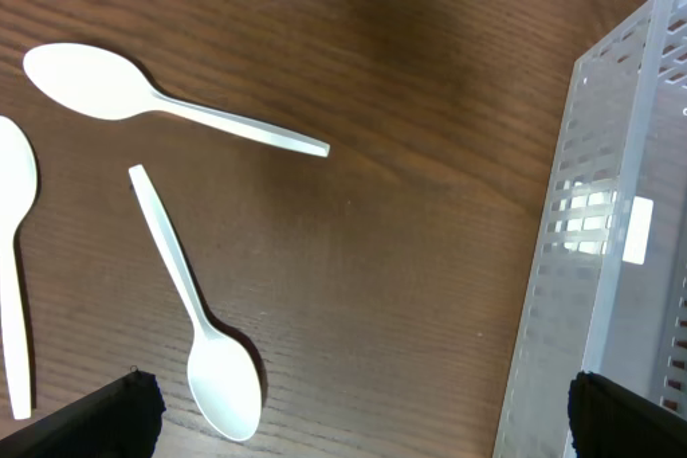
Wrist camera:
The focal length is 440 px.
- If the gripper moves right in the camera's view, relative to the white spoon located at (0, 169) is it heading away from it or toward it?
- Away from it
- Of the gripper's right or left sides in the wrist camera view, which one has the white spoon located at (0, 169)?
- Left
